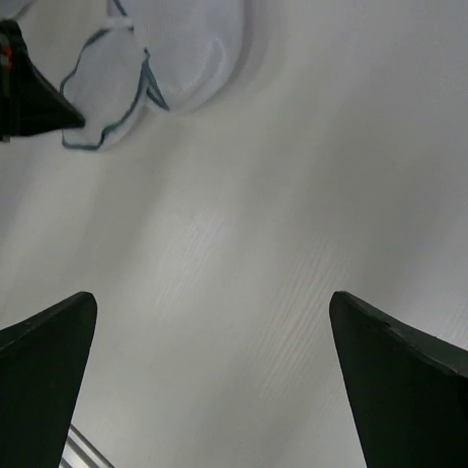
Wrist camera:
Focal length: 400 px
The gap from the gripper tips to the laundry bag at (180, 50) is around 37.7 cm.
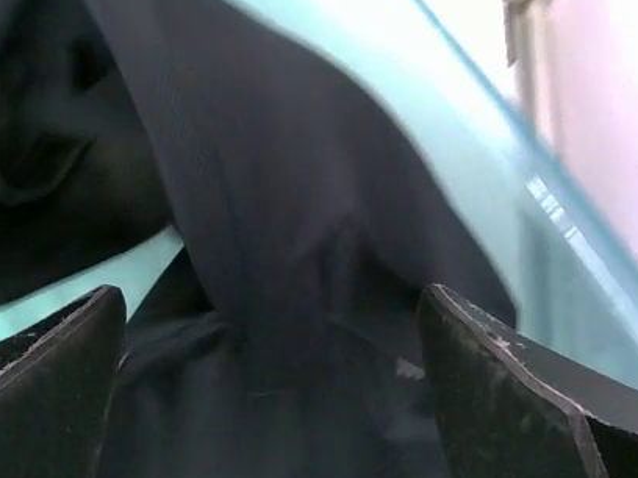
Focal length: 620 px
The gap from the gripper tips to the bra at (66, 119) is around 8.3 cm.
